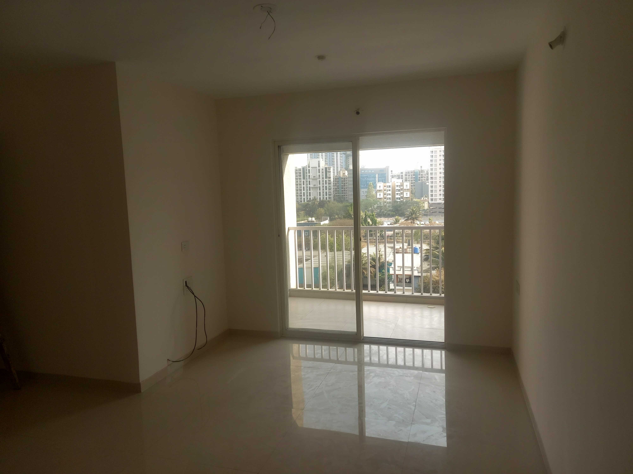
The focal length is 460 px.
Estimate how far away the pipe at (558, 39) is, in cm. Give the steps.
Endpoints: (549, 47), (565, 32)
Actual span ≈ 10.9 cm
Apparent span = √((565 - 549)² + (47 - 32)²) = 22 px
Distance = focal length · actual span / apparent span = 460 · 10.9 / 22 = 227.9 cm
